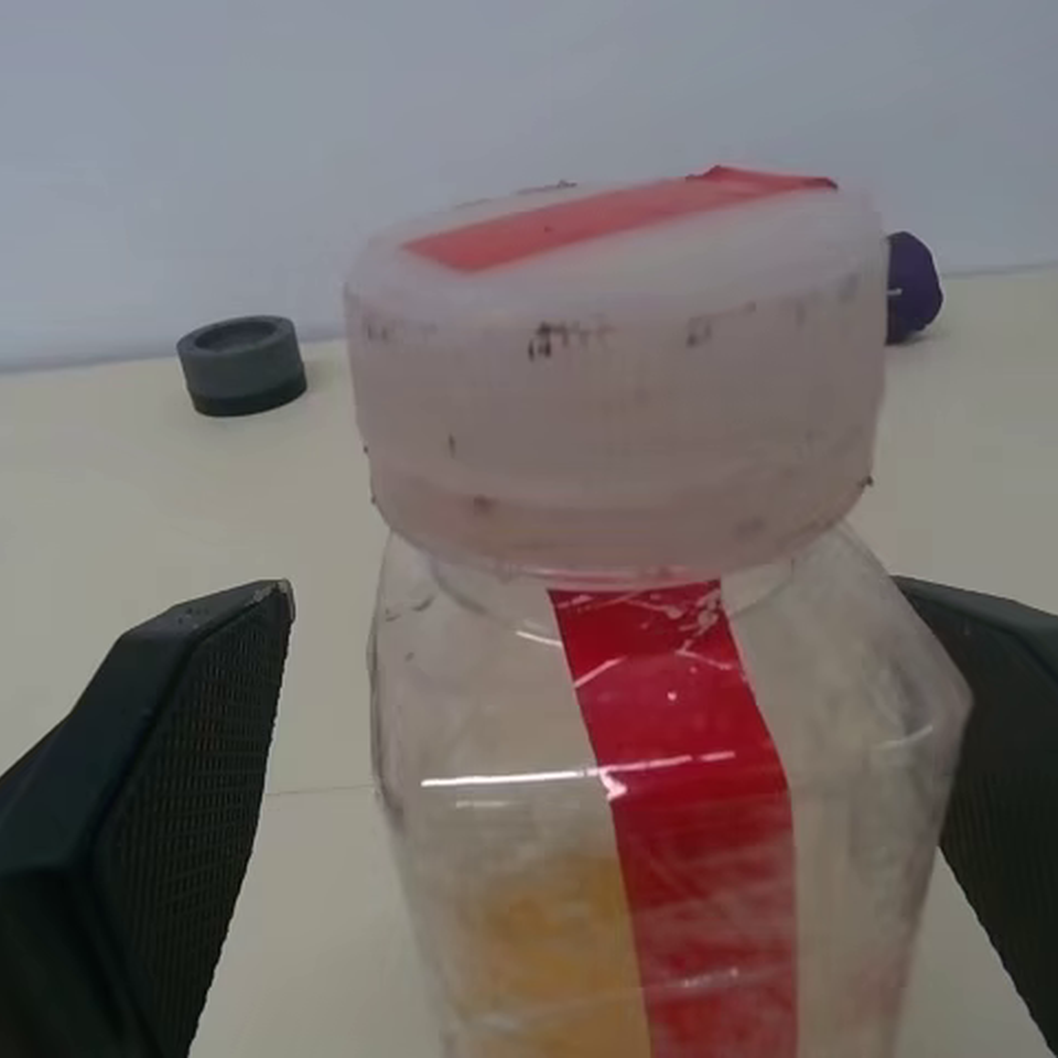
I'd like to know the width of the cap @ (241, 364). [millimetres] 63
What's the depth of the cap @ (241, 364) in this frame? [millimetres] 462
